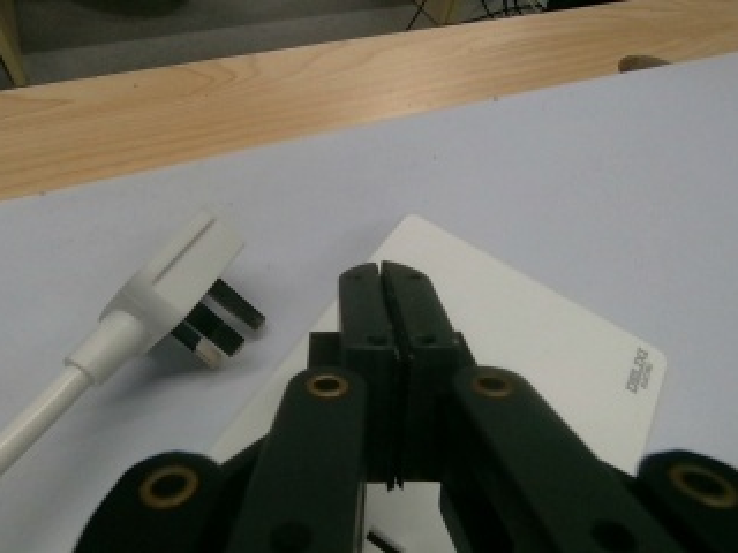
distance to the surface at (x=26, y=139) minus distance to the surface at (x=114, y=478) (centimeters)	9.2
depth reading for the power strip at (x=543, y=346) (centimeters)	13.9
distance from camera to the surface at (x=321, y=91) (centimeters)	27.0
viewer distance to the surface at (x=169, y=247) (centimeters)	12.2
